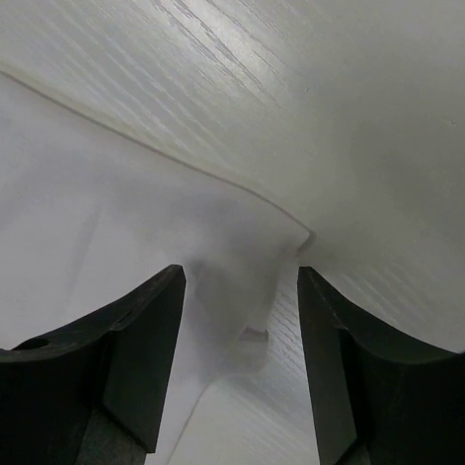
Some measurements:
<question>If the gripper were to line up with the white fabric at (55, 213), would it shift left or right?</question>
<answer>Left, I think.</answer>
<question>distance from camera to the white fabric at (55, 213)?</question>
<answer>The white fabric at (55, 213) sits about 16.1 cm away.</answer>
